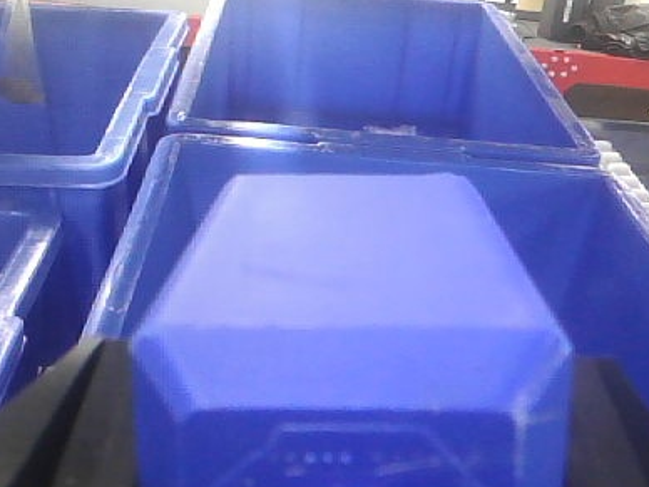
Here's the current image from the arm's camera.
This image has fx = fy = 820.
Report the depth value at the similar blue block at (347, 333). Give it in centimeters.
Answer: Close to 8.1 cm.
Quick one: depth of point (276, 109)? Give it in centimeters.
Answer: Estimated at 107.5 cm.
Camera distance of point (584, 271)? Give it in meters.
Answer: Depth: 0.647 m.
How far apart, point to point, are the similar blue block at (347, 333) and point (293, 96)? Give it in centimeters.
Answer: I'd say 101.0 cm.
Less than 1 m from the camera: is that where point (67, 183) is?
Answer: yes
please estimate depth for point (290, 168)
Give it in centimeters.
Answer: 62.0 cm.
